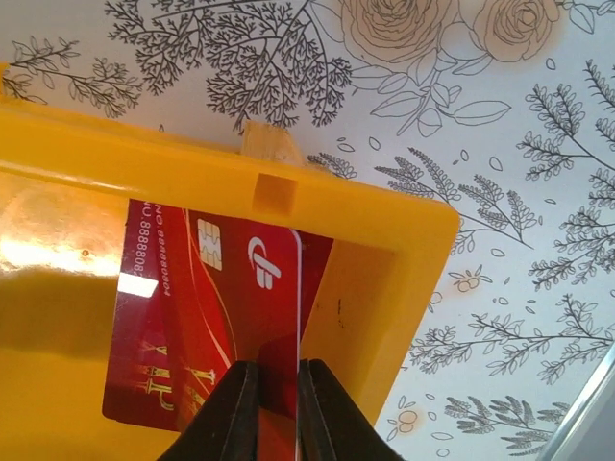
1. Say the depth of the orange bin near x=11, y=134.
(A) 12.1 cm
(B) 23.6 cm
(C) 6.2 cm
C
2. At what distance from the camera does the red card near x=203, y=317 appear?
(A) 5.2 cm
(B) 2.6 cm
(C) 10.7 cm
C
3. distance from camera to the spot at pixel x=418, y=157?
(A) 23.0 cm
(B) 15.4 cm
(C) 10.3 cm
B
4. I'm wondering how far the orange bin near x=11, y=134 is from the red card near x=203, y=317.
(A) 6.2 cm
(B) 12.0 cm
(C) 23.0 cm
(D) 3.2 cm
A
5. What's the camera depth reading for the spot at pixel x=171, y=285?
(A) 11.4 cm
(B) 2.4 cm
(C) 4.0 cm
(D) 6.8 cm
A
6. Range to the spot at pixel x=525, y=410?
(A) 29.7 cm
(B) 42.8 cm
(C) 20.6 cm
C
7. Quick one: depth of the spot at pixel x=386, y=431?
(A) 37.3 cm
(B) 20.0 cm
B
8. From where this photo was taken, how far away is the spot at pixel x=400, y=176?
(A) 15.6 cm
(B) 7.8 cm
A
